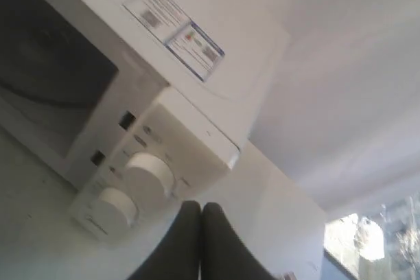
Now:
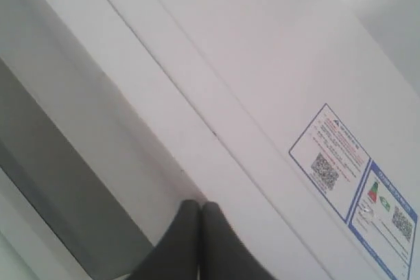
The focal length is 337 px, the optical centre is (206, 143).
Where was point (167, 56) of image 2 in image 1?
out of view
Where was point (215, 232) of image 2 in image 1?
on the gripper
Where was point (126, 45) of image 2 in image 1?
out of view
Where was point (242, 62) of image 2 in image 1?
out of view
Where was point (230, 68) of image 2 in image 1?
out of view
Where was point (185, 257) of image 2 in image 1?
on the gripper
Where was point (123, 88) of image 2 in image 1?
out of view
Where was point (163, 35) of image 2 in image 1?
out of view
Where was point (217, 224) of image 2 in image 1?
on the gripper
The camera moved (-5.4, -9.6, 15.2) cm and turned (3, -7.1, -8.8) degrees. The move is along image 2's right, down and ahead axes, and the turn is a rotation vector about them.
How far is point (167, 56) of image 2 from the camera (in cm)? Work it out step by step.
Same point in image 1: out of view, so can't triangulate
Estimated depth ≈ 13.7 cm
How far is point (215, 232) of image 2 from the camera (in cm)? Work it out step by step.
Same point in image 1: it moves with the camera, so can't triangulate
Estimated depth ≈ 9.7 cm
